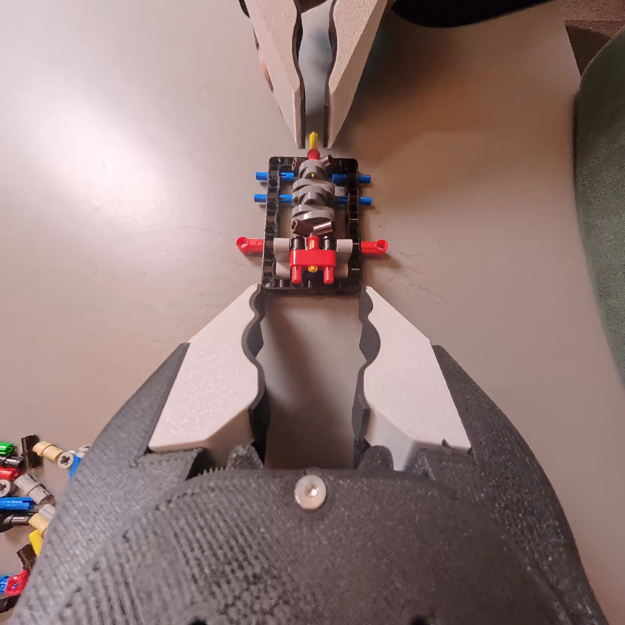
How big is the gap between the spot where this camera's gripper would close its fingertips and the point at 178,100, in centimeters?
16.3

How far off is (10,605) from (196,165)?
9.41 inches

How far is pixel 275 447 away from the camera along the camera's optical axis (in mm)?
136

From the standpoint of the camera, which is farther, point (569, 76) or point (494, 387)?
point (569, 76)

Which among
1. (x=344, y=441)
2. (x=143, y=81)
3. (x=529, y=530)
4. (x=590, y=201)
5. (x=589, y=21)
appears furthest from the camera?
(x=589, y=21)

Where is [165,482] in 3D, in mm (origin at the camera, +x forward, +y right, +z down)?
(55, -31, 36)

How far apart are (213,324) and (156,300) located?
0.239 ft

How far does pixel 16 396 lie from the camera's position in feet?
0.453

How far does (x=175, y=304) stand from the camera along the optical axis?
0.151 meters

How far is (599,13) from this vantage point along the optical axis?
1.220 meters

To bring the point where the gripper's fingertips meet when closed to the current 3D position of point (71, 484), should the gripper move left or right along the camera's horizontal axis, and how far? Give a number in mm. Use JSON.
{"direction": "left", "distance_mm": 50}

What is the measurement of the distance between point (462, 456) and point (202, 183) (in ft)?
0.624

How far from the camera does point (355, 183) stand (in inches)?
6.43

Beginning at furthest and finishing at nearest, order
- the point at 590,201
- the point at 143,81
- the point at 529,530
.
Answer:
the point at 143,81 → the point at 590,201 → the point at 529,530

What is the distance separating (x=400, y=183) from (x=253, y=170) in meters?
0.097

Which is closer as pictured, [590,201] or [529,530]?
[529,530]

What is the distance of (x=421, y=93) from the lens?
0.187 meters

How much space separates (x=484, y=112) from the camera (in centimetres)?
18.5

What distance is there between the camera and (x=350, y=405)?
0.142 meters

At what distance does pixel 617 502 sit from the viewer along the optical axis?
0.441ft

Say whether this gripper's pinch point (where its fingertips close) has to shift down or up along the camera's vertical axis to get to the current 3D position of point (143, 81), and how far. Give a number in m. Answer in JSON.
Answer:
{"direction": "up", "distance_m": 0.147}

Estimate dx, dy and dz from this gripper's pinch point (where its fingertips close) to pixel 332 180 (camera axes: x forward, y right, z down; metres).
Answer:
(0.016, 0.013, -0.071)

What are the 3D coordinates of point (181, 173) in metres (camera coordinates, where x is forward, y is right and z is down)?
(0.169, -0.085, -0.090)

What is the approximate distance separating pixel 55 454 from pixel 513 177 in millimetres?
308

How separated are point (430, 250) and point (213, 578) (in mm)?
170

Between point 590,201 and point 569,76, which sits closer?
point 590,201

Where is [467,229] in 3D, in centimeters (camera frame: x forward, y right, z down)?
(16.6, 9.8, -5.3)
